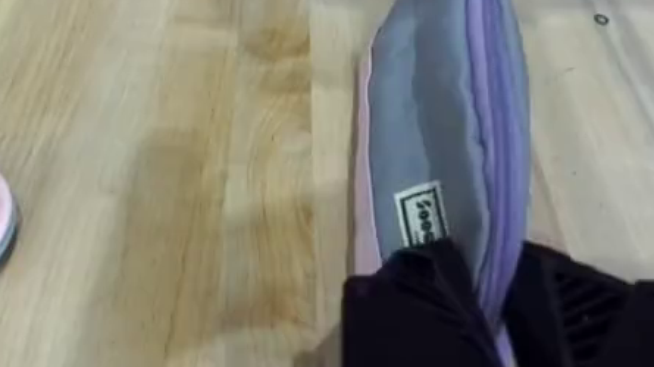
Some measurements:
1. From the viewpoint of this shot, is the bag at pixel [434, 121] under 40 centimetres away? Reply YES or NO.
YES
2. How much distance separates the camera from the point at [484, 162] (centimetres)? Leave out the unit.
19.9
3. Tell me how far into the scene the point at [266, 78] sits, measured from the camera. In centimetres, please. Leave out the unit.
33.4
4. Depth reading at the point at [419, 169] (centimetres)? Leave out the unit.
22.0
5. Is the point at [13, 250] nearer the camera than the point at [341, 46], or is it the reverse?
point at [13, 250]
6. What's farther from the viewpoint: the point at [299, 160] or the point at [382, 132]?
point at [299, 160]
